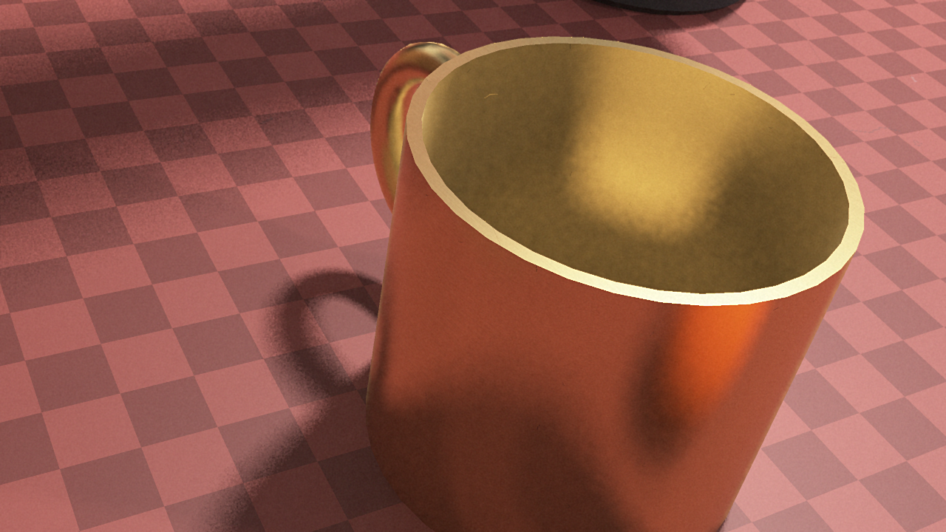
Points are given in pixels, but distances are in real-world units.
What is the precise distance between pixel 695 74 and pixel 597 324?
0.289 ft

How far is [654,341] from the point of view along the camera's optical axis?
190 mm

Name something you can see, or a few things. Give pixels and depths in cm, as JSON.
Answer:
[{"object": "mug", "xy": [561, 351], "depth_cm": 19.5}]

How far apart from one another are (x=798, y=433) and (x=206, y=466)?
0.15m

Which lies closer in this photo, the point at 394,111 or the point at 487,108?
the point at 487,108

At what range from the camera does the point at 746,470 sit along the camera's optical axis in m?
0.24

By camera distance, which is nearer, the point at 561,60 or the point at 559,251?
the point at 561,60

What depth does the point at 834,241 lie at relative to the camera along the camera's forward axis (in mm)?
221

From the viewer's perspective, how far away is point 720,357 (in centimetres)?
19.5

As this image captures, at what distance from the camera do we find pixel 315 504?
0.24 meters

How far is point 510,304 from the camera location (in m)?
0.19

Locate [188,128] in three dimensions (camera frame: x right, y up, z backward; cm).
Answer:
(-8.8, 4.2, -34.1)

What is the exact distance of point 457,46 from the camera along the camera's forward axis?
0.41m

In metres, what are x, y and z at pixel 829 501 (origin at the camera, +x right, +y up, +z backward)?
(0.085, -0.056, -0.264)

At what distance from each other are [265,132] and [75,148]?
56 millimetres

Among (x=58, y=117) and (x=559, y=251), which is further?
(x=58, y=117)

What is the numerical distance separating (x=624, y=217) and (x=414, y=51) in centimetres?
6.7

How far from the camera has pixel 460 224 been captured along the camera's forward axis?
0.637 feet
